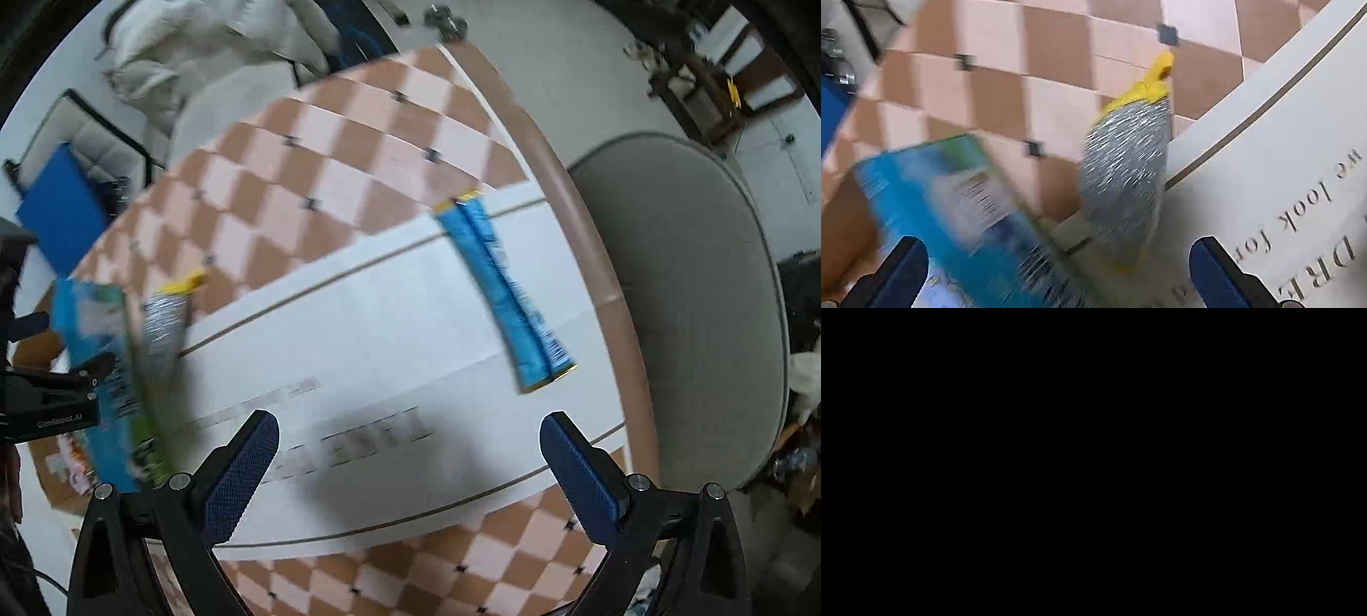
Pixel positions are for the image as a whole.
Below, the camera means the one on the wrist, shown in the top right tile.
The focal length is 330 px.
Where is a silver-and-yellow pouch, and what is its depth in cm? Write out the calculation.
Position in the image: (1127, 177)
Opposite edges: (1083, 149), (1167, 163)
Span in the image = √((1167 − 1083)² + (163 − 149)²) = 85 px
Actual span ≈ 4.9 cm
Depth = focal length × actual span ÷ span in the image = 330 × 4.9 ÷ 85 = 19.0 cm
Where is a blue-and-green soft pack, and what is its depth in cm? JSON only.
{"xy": [1011, 263], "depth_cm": 18.6}
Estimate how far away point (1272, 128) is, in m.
0.17
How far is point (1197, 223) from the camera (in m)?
0.20
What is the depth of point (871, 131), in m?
0.27
